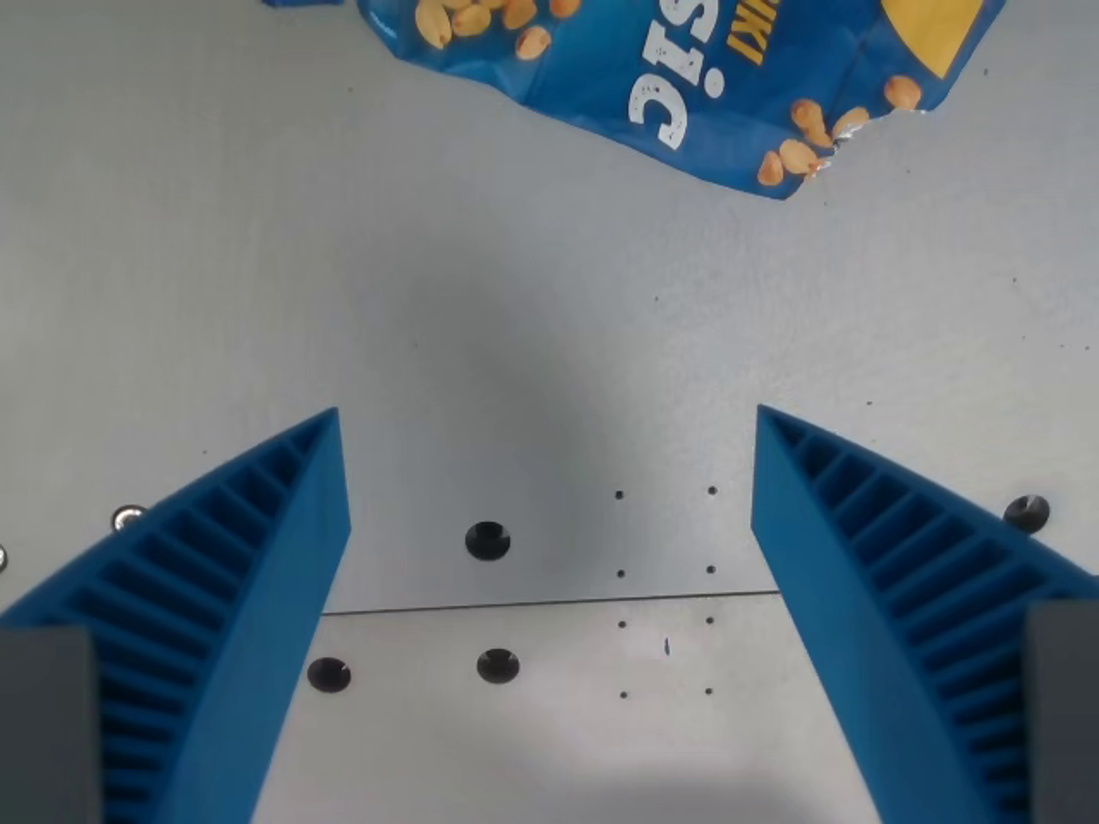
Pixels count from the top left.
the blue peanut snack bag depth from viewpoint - 0.314 meters
